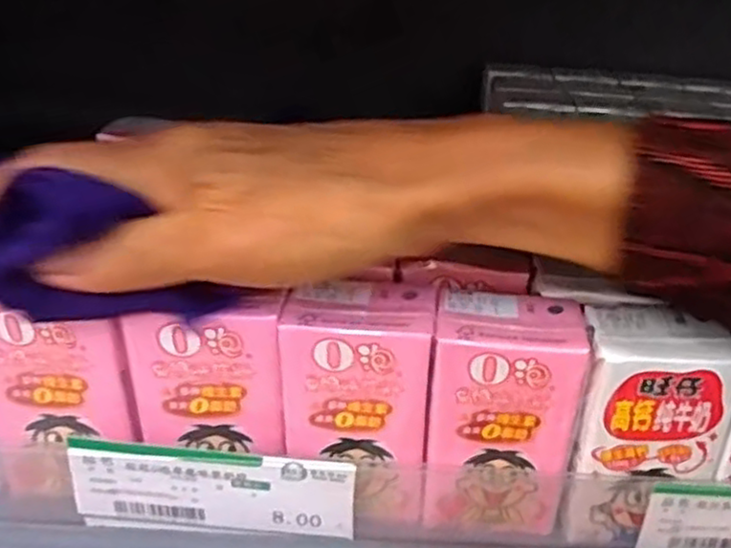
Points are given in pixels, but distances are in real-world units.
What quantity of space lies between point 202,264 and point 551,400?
4.68 inches

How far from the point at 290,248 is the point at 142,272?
46 millimetres

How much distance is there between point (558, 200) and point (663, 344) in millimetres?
74

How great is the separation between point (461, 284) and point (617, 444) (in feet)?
0.27

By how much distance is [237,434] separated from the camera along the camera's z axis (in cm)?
25.9

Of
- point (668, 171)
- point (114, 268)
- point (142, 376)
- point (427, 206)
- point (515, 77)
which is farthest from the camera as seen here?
point (515, 77)

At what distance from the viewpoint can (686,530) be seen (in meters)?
0.24

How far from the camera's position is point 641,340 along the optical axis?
0.728 feet

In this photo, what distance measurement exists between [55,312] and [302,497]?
4.00 inches

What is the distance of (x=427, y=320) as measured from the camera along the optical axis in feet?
0.75

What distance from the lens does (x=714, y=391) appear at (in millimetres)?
215

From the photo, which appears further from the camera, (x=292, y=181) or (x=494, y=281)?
(x=494, y=281)

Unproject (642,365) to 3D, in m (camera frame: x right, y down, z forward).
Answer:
(0.089, 0.030, 0.214)

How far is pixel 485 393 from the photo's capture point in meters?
0.23

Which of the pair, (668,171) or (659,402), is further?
(659,402)

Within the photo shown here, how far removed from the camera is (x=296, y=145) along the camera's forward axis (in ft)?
0.66

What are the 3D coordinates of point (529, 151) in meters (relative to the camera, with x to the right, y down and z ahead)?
(0.045, -0.034, 0.184)

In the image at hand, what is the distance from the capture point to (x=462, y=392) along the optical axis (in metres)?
0.23

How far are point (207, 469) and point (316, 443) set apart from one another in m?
0.04

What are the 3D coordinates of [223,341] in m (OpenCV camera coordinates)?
(-0.045, 0.022, 0.238)

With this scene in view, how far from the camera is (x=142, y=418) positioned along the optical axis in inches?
10.20

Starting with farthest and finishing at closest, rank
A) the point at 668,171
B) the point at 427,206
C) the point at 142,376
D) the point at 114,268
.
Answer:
the point at 142,376 → the point at 114,268 → the point at 427,206 → the point at 668,171
